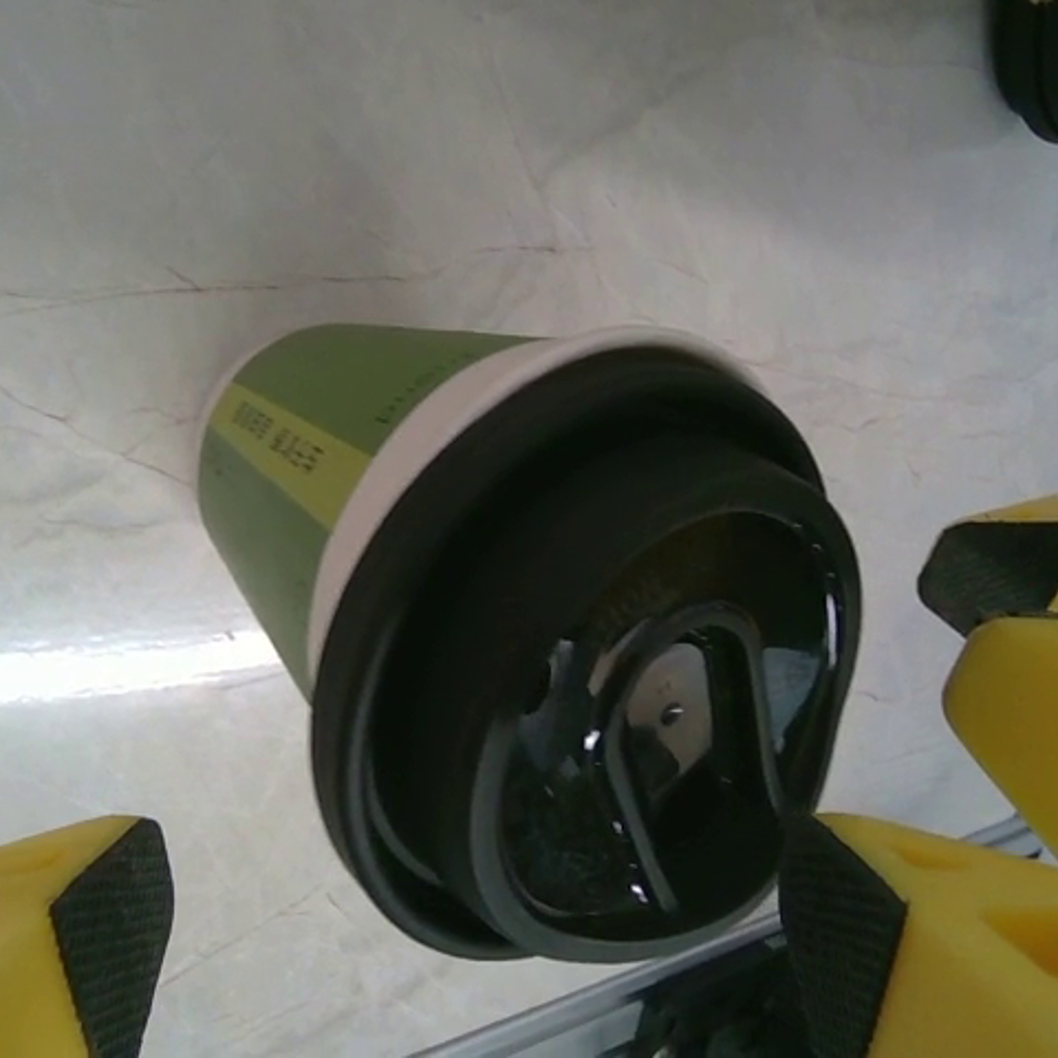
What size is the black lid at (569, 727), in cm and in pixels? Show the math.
Actual span ≈ 8.7 cm
Edge pixels: (494, 954), (691, 362)
Span in the image = √((691 - 494)² + (954 - 362)²) = 624 px
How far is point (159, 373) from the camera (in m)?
0.188
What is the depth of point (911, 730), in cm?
44.9
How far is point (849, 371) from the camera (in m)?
0.321
